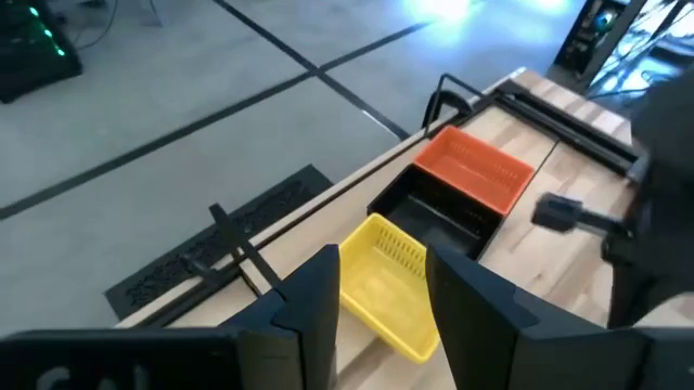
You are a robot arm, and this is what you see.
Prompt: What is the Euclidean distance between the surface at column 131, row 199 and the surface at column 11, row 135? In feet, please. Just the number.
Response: 2.8

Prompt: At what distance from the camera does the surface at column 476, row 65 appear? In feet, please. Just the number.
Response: 8.2

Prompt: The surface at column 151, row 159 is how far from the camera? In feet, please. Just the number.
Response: 5.9

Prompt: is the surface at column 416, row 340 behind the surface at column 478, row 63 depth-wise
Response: Nope

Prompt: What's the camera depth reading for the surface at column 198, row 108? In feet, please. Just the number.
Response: 6.7

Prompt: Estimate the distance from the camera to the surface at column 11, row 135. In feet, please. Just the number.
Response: 6.0

